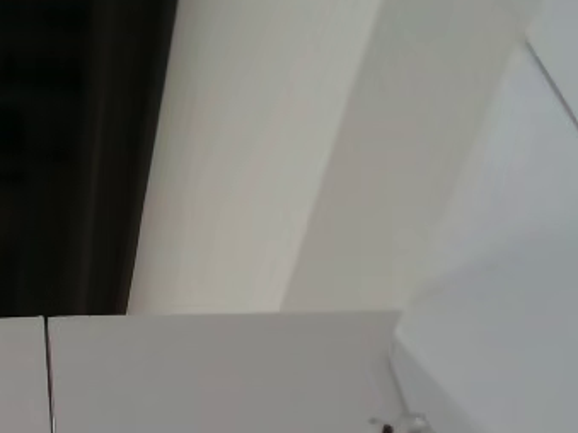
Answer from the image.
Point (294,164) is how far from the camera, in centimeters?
about 174.7cm

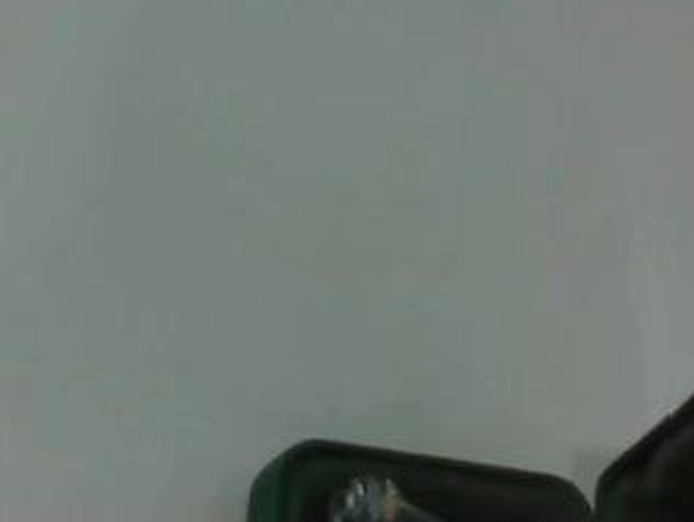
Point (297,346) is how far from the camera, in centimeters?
about 26.3cm

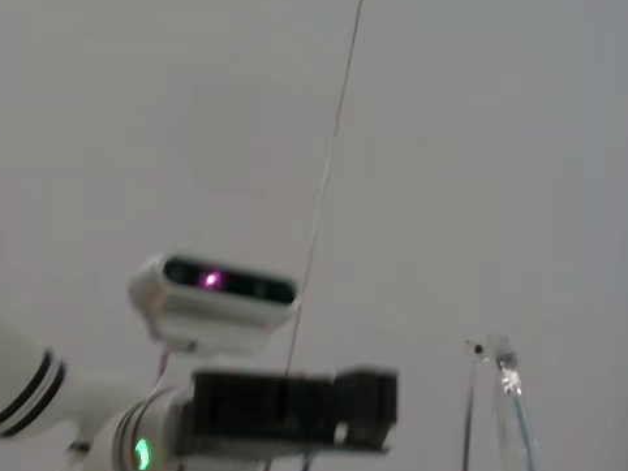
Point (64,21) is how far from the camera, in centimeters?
about 74.9cm

